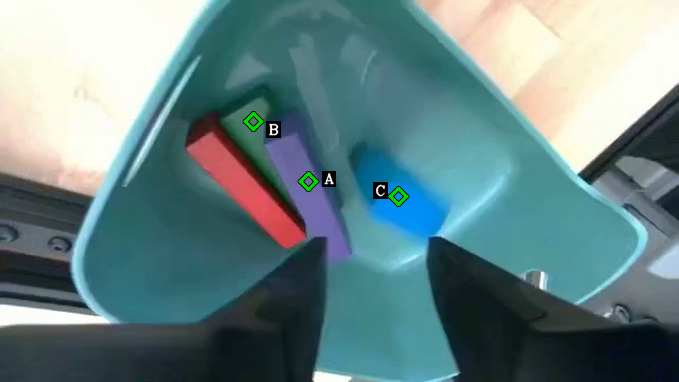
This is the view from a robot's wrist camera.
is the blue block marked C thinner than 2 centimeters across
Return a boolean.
false

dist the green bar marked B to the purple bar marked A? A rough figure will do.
approx. 4 centimeters

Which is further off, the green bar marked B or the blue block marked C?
the blue block

